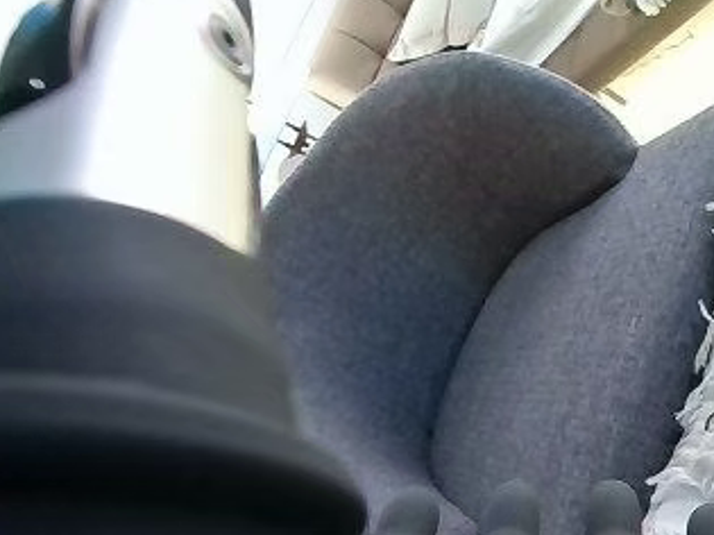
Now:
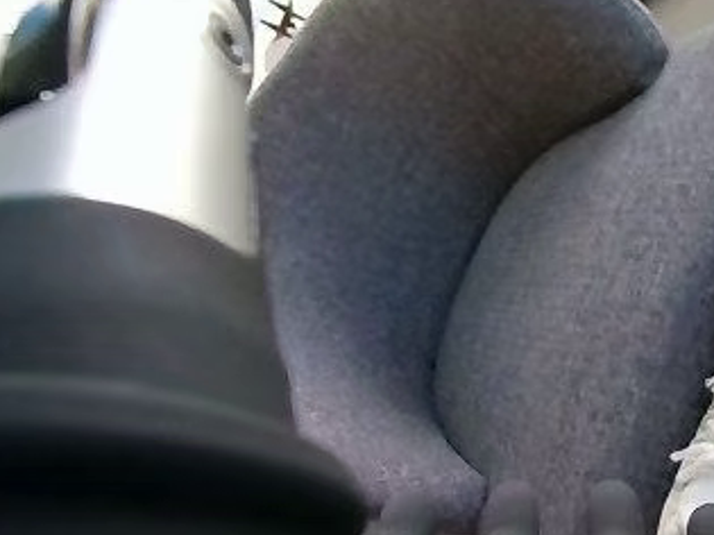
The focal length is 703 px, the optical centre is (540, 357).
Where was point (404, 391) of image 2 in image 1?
[403, 455]
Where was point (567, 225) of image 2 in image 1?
[553, 294]
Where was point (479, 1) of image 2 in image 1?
[474, 110]
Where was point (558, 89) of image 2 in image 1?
[543, 182]
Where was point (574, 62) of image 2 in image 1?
[556, 159]
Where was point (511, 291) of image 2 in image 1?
[503, 356]
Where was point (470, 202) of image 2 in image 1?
[466, 285]
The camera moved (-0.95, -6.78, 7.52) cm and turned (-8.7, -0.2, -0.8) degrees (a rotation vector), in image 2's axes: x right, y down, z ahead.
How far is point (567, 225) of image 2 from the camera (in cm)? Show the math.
Same point in image 1: (553, 294)
Lens distortion: small
Corrected for the turn = (553, 294) rotated by (8.7, 0.2, 0.8) degrees = (557, 184)
Disparity in y = 184 - 225 = -41 px
Pixels from centre = 184 - 357 = -173 px
Depth = (focal length · move down - pixels from centre · move ahead) / disparity = (703 · (-6.78) - (-173) · 7.52) / (-41) = (-4766.34 - (-1300.96)) / (-41) = -3465.38 / (-41) = 84.5 cm
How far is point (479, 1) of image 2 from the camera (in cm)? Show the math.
Same point in image 1: (474, 110)
Lens distortion: too large to triangulate
Depth ≈ 84.0 cm
